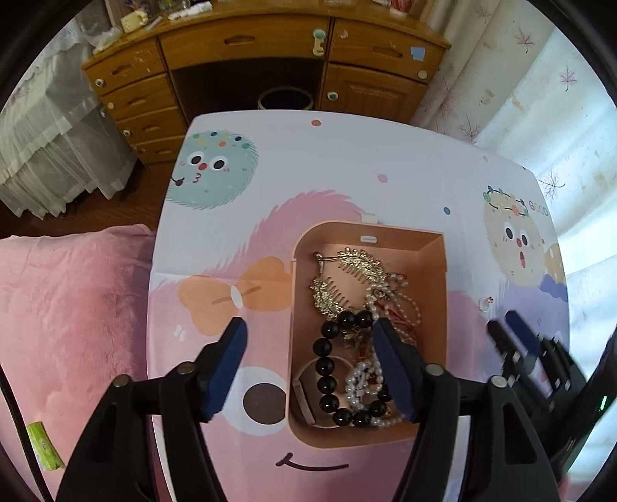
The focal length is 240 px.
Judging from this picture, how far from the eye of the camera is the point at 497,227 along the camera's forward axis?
0.257 m

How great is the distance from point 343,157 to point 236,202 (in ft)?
0.440

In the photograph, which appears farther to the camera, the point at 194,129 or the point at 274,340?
the point at 194,129

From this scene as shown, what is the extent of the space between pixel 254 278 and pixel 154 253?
0.375 ft

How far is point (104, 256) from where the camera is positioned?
1.095ft

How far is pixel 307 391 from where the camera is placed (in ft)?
0.554

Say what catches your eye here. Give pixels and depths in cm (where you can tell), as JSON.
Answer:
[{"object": "patterned curtain", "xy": [520, 77]}, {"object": "bin", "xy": [284, 100], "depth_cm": 88.2}, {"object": "black bead bracelet", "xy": [328, 370]}, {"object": "small ring", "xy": [484, 303]}, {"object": "pink blanket", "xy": [69, 309]}, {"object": "pink open box", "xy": [435, 270], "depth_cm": 19.4}]

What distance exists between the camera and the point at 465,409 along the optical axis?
0.060 meters

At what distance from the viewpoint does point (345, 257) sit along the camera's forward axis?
221 mm

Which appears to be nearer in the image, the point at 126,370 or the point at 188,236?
the point at 188,236

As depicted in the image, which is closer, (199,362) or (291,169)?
(199,362)

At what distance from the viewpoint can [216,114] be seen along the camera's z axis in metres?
0.270

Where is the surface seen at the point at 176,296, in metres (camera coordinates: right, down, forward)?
(-0.126, 0.033, 0.203)

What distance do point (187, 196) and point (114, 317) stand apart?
309 mm

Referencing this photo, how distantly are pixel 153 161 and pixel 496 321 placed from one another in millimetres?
1290

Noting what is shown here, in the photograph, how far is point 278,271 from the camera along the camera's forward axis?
0.218m

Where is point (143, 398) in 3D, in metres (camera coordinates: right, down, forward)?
(-0.059, 0.049, 0.059)

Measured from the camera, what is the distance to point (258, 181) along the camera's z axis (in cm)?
24.3
